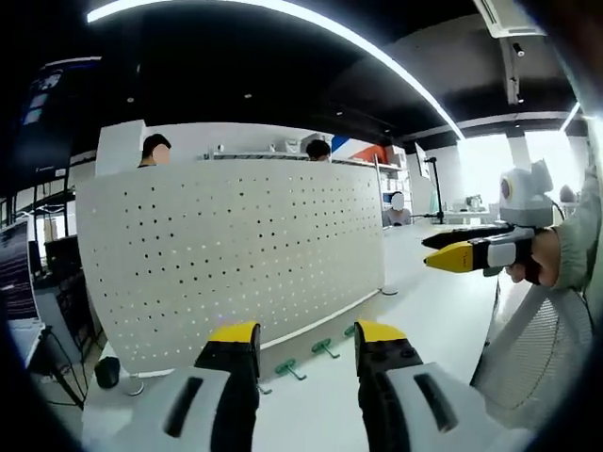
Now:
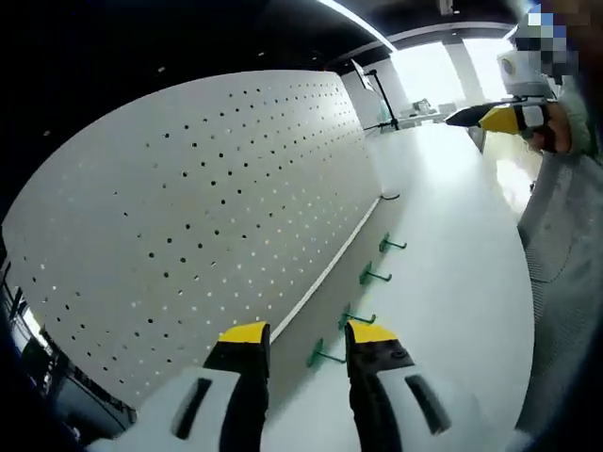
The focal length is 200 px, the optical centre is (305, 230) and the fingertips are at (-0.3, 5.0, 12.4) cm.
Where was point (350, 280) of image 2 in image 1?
[308, 345]
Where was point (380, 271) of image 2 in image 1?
[334, 349]
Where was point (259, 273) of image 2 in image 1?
[242, 310]
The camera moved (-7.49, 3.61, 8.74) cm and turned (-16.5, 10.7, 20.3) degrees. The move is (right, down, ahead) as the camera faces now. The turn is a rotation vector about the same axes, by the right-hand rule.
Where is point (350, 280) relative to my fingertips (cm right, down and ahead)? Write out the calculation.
In image 1: (308, 345)
Lens distortion: too large to triangulate
Estimated depth ≈ 32.0 cm
Right of the camera ≈ 7.4 cm
Down from the camera ≈ 8.3 cm
From the fingertips = (right, down, depth) - fingertips = (7.4, 8.3, 32.0) - (-0.3, 5.0, 12.4) = (7.7, 3.3, 19.6) cm
Would the fingertips close on that exact spot? no
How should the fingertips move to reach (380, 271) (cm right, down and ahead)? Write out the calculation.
In image 1: (334, 349)
Lens distortion: too large to triangulate
Estimated depth ≈ 30.6 cm
Right of the camera ≈ 12.2 cm
Down from the camera ≈ 6.7 cm
From the fingertips = (right, down, depth) - fingertips = (12.2, 6.7, 30.6) - (-0.3, 5.0, 12.4) = (12.5, 1.7, 18.2) cm
Would the fingertips close on that exact spot? no
